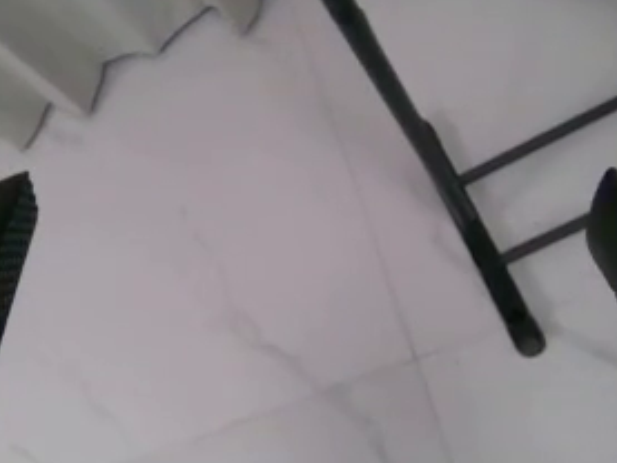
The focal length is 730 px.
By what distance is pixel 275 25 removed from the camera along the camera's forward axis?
143.3 centimetres

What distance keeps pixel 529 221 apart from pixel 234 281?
0.49 m

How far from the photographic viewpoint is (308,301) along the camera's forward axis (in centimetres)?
118.1

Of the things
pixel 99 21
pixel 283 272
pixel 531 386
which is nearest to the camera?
pixel 531 386

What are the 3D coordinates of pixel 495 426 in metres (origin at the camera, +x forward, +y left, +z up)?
(1.007, -0.252, -0.265)

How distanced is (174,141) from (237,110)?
5.63 inches

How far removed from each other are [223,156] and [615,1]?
712mm

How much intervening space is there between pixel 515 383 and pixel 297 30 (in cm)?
78.2

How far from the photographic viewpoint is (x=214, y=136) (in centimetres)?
138.5

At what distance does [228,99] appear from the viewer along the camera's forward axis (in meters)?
1.41

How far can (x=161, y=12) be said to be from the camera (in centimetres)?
145.1

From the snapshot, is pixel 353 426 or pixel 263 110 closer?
pixel 353 426

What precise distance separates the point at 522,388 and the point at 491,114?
0.44m

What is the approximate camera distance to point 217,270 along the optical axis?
1.27 metres

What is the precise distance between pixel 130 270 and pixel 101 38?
508mm

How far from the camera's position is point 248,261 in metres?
1.25

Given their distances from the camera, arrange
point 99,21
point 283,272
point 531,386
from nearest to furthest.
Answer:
point 531,386 → point 283,272 → point 99,21

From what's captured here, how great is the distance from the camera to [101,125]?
1520mm

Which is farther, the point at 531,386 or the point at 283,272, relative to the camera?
the point at 283,272

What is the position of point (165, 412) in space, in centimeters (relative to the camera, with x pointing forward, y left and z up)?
(120.7, 24.1, -30.6)

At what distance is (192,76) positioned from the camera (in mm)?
1471

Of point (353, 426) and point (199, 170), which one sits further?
point (199, 170)

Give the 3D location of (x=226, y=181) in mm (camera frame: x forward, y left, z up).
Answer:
(1334, 155, 93)
